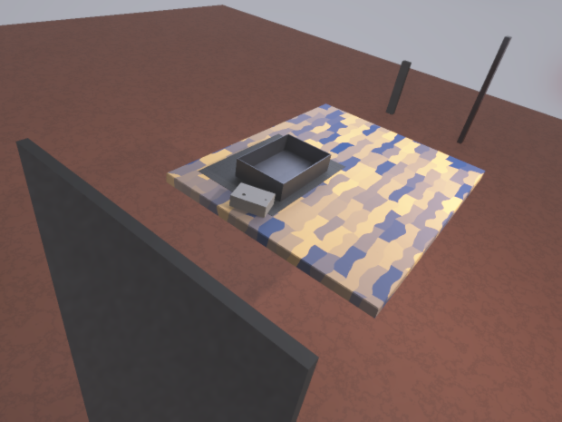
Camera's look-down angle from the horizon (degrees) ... 37°
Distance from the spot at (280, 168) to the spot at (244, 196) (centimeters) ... 20 centimetres
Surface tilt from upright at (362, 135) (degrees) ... 90°
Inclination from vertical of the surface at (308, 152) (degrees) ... 0°
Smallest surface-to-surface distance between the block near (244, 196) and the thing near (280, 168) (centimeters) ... 2 centimetres
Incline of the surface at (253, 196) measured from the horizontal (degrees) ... 0°
